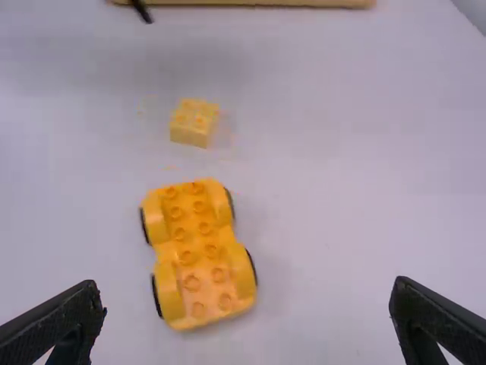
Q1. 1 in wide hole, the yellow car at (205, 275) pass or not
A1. no

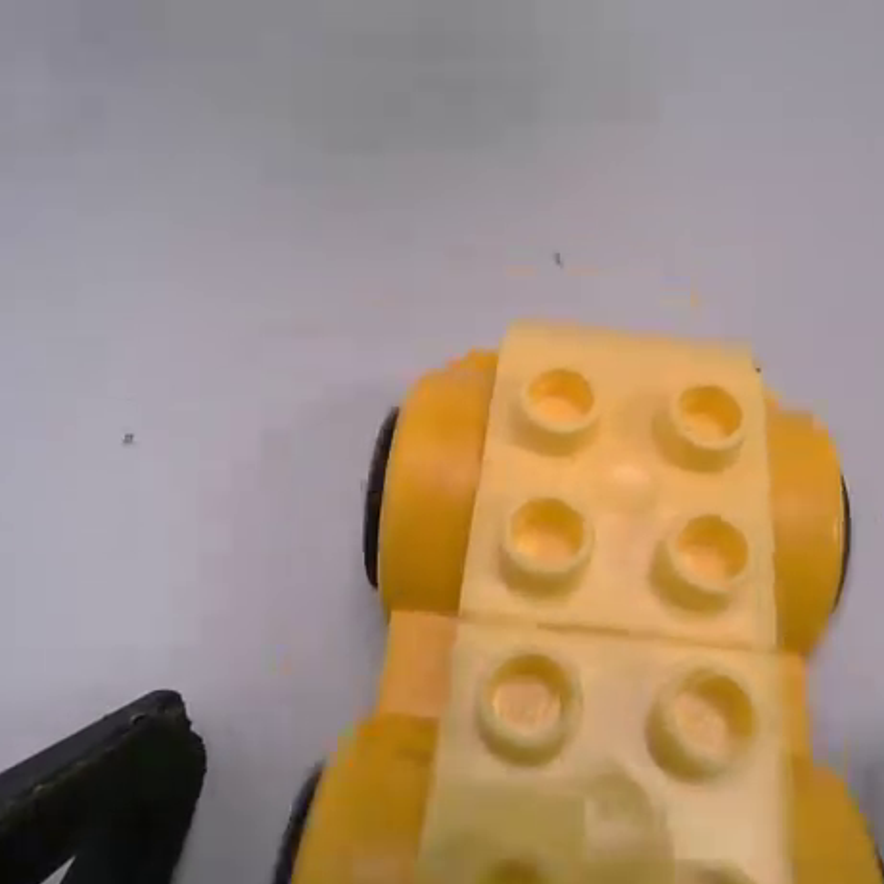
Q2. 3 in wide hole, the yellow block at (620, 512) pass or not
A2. yes

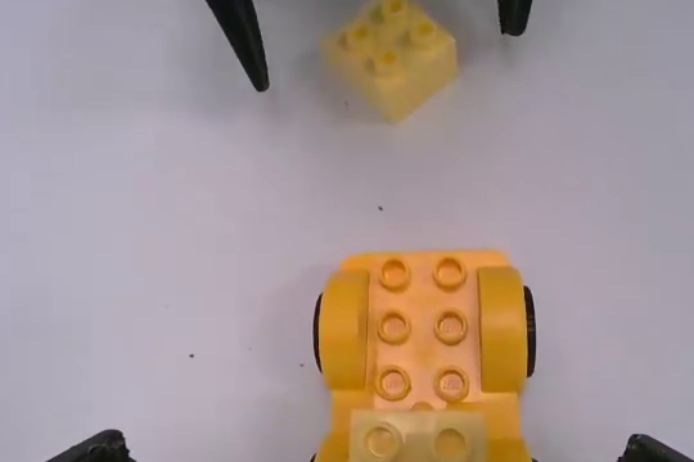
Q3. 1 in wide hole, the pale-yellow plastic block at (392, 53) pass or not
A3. no

